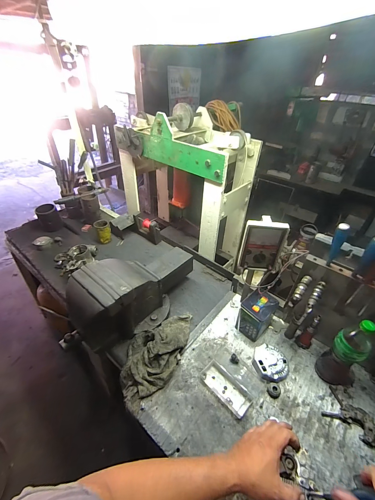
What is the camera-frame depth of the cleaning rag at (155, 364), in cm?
77.4
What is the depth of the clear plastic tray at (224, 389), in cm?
69.9
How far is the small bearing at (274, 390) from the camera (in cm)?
68.9
